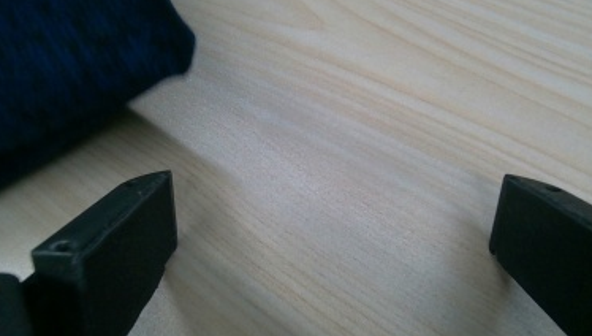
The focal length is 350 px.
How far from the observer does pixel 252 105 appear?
122 mm

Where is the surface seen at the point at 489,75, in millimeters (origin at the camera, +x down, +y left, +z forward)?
(-35, -73, 128)

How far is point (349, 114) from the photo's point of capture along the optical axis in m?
0.12

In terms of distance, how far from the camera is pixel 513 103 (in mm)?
123

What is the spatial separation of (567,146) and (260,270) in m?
0.11

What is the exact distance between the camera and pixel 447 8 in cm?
14.3

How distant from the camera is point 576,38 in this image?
5.35 inches

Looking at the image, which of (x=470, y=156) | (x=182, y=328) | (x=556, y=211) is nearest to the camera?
(x=556, y=211)

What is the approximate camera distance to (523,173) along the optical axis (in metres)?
0.11

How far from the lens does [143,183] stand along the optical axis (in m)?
0.07

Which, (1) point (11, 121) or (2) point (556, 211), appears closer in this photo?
(2) point (556, 211)

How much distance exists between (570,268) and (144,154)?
115mm

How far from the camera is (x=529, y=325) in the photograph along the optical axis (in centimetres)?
9.2

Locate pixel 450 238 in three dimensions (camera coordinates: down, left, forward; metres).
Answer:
(0.021, -0.046, 0.102)

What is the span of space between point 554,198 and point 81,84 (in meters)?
0.13

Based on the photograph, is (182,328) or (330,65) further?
(330,65)

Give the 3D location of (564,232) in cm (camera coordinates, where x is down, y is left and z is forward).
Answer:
(1.2, -5.1, 6.5)

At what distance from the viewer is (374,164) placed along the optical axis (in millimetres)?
112

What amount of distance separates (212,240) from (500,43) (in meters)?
0.13

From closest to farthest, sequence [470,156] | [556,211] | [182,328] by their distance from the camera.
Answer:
[556,211] → [182,328] → [470,156]

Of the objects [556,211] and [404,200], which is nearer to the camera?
[556,211]

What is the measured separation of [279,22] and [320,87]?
0.120 feet

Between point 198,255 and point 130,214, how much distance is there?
0.132 ft
